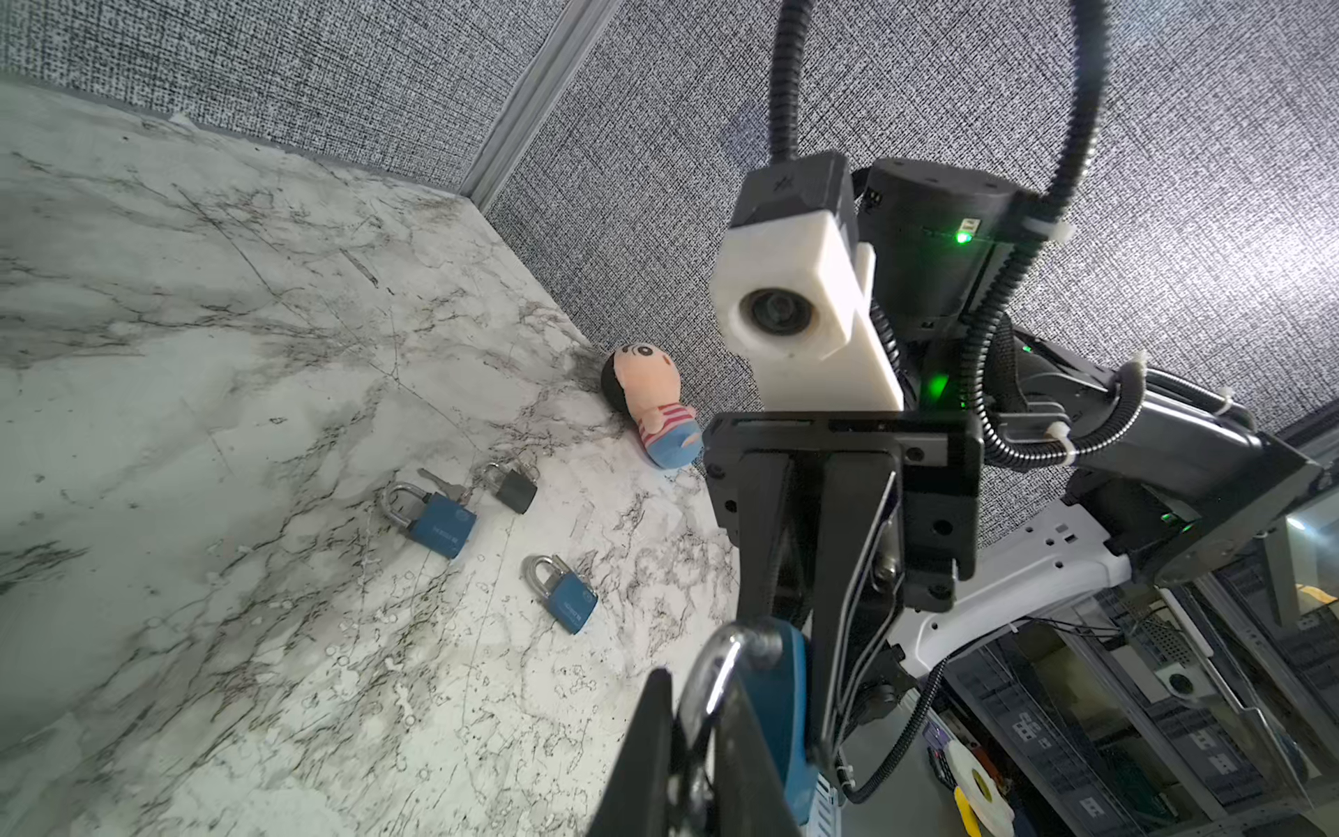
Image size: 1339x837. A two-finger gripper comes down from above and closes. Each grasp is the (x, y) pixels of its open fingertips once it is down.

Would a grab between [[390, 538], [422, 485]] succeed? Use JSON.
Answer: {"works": true}

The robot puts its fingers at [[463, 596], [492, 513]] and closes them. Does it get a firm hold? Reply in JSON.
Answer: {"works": false, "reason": "misses"}

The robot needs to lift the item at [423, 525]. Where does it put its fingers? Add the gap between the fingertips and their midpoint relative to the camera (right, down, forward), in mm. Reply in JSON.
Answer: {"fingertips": [[401, 564], [446, 485]], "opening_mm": 74, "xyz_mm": [-188, 62, 333]}

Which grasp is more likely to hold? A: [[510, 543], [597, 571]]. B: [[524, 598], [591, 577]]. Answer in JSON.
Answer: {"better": "B", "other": "slips"}

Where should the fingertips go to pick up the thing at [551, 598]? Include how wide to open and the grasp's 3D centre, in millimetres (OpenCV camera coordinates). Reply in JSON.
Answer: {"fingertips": [[538, 617], [574, 565]], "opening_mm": 64, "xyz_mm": [-108, 122, 382]}

